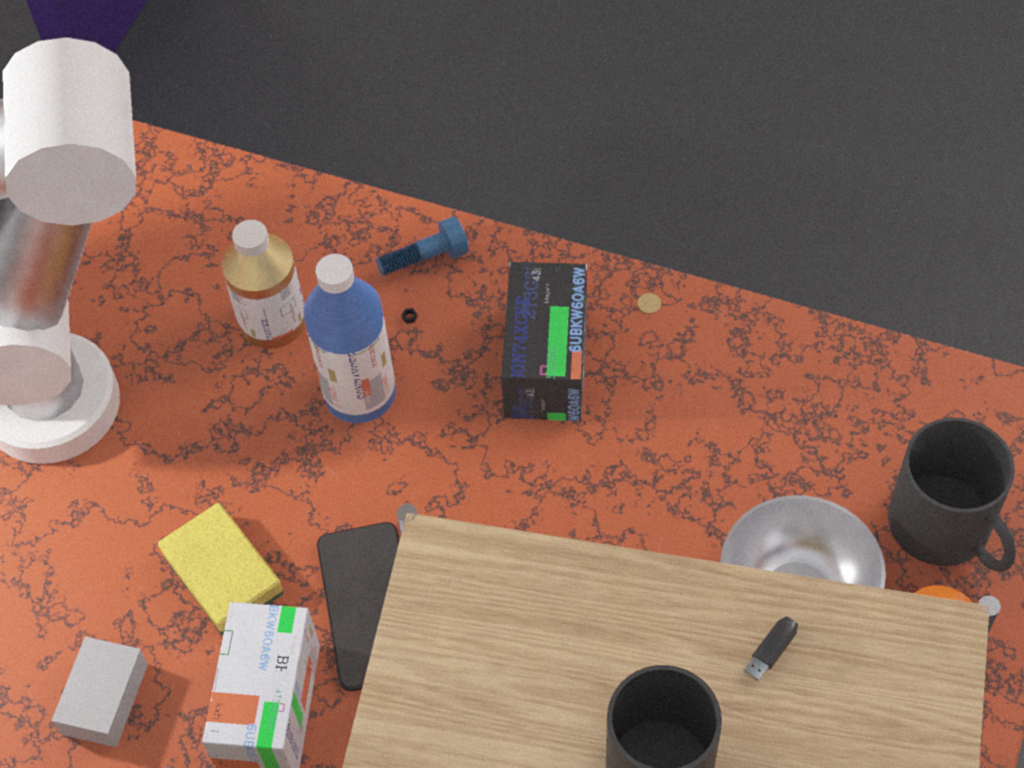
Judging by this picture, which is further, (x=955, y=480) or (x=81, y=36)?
(x=81, y=36)

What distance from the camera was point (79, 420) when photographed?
5.190 feet

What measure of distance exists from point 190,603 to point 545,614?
43.0 cm

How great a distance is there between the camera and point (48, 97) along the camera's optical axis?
128.5 centimetres

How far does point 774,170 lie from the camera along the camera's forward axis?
8.332ft

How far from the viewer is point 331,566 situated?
1529 millimetres

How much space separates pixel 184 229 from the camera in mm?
1731

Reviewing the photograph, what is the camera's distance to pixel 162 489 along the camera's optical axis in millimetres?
1583

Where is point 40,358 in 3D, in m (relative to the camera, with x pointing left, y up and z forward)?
(0.387, 0.021, 1.476)

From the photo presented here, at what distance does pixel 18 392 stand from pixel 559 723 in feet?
1.971

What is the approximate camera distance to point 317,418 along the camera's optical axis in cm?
161.5

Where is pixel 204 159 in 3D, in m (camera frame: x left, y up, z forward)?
(0.303, 0.221, 1.775)

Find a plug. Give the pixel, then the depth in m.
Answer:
(771, 648), 1.183 m

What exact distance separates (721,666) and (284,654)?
39.0cm

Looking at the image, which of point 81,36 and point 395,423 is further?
point 81,36

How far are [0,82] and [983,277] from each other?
1.452 m

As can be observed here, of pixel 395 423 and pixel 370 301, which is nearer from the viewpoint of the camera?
pixel 370 301

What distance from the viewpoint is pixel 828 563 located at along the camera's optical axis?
1.516m

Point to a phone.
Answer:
[356, 592]
